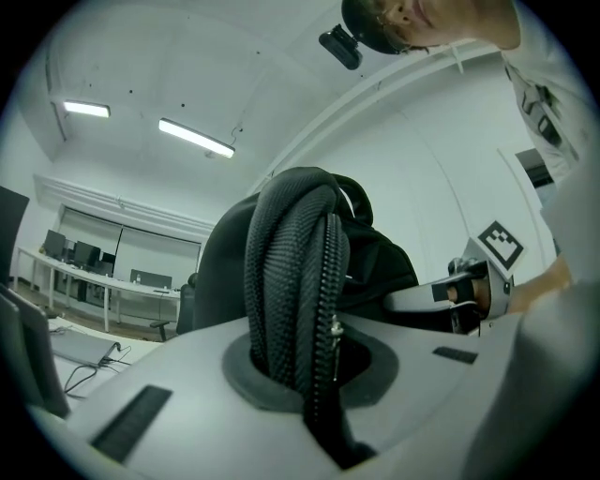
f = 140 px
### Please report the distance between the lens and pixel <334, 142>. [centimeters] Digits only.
167.9

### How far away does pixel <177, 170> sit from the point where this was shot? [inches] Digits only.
79.1

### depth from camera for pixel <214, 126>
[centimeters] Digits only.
165.5

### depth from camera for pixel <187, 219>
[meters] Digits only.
2.023

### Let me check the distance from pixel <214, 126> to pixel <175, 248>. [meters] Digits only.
2.289

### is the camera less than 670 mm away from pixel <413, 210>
no

